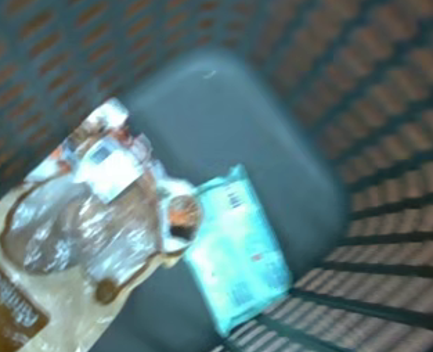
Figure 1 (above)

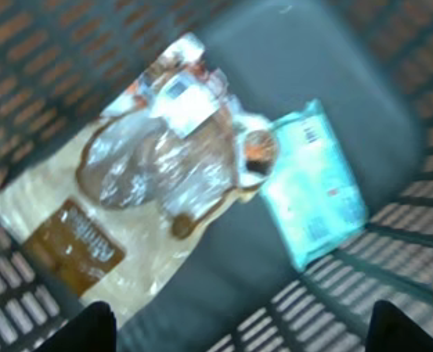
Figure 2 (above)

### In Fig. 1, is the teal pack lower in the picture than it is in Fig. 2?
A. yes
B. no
A

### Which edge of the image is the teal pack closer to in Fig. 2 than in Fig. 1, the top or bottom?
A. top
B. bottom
A

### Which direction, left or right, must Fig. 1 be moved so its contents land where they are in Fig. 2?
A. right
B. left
A

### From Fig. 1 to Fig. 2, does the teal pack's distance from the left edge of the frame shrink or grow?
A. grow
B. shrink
A

